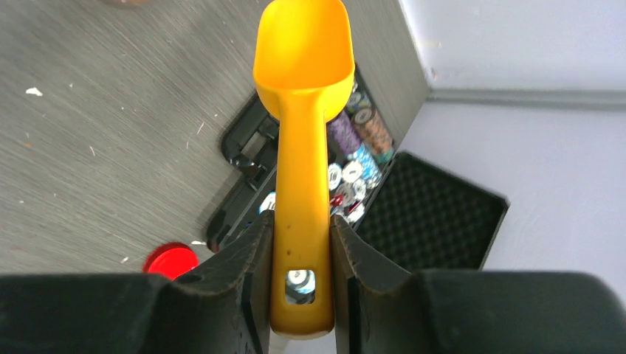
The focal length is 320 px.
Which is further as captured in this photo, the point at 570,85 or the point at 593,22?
the point at 570,85

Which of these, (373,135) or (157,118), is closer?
(157,118)

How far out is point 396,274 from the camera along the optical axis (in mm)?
76

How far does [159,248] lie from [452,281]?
398mm

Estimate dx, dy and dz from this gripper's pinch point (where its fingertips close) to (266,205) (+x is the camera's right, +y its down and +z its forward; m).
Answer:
(-0.053, 0.014, 0.267)

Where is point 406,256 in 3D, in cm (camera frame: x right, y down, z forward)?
(16.3, 12.6, 53.2)

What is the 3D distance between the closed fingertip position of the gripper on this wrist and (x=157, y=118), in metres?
0.27

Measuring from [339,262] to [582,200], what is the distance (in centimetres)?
59.2

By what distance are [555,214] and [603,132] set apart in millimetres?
178

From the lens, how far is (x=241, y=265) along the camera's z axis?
8.4cm

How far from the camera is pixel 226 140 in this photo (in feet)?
1.29

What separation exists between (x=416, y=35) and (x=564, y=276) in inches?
28.95

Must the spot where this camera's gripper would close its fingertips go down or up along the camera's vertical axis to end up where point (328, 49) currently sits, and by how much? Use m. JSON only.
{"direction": "up", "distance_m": 0.091}

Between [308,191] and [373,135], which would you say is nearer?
[308,191]

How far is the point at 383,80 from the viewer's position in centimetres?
61.8

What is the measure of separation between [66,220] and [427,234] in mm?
500

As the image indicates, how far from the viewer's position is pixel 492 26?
0.58m

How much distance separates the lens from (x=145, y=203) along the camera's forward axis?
1.167 feet

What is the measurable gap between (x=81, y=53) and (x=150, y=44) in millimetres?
63

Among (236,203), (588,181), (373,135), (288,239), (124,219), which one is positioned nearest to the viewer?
(288,239)

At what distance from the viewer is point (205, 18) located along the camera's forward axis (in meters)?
0.36

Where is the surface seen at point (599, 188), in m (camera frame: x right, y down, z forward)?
(0.464, 0.012, 0.503)

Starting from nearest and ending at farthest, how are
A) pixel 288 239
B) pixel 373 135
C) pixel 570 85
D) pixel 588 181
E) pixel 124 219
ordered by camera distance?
pixel 288 239
pixel 124 219
pixel 373 135
pixel 588 181
pixel 570 85

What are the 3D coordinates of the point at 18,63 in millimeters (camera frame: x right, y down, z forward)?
(-240, -97, 261)

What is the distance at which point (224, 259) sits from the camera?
0.290 feet

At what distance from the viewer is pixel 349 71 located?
0.17 metres

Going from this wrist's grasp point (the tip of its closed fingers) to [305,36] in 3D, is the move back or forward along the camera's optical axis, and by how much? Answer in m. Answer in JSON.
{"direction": "forward", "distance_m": 0.029}
